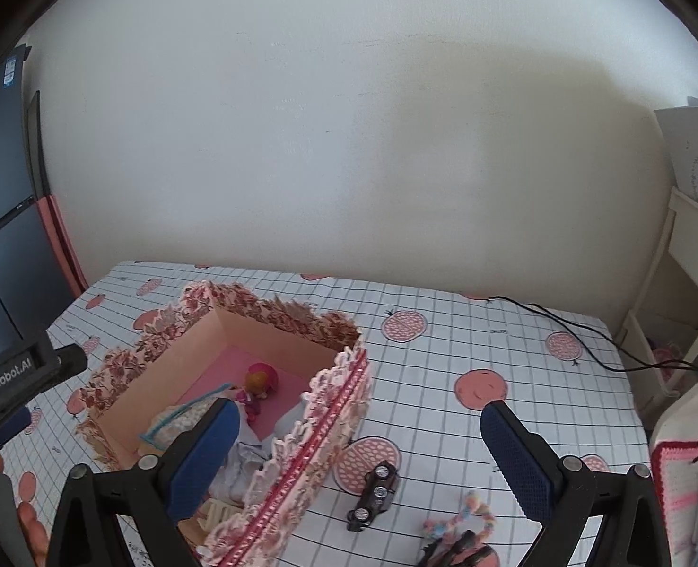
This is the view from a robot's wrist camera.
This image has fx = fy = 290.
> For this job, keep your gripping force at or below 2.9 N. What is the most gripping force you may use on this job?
2.9 N.
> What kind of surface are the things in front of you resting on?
They are on a surface covered with a white grid-patterned cloth with pinkish-red round shapes.
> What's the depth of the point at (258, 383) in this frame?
12 in
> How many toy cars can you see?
There is one toy car.
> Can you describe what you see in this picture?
My gripper is open over a table with a white grid-patterned cover, where a pink box with ruffled floral trim holds cloths and a small colourful toy-like item, and a black toy car and a pastel twisted loop lie nearby.
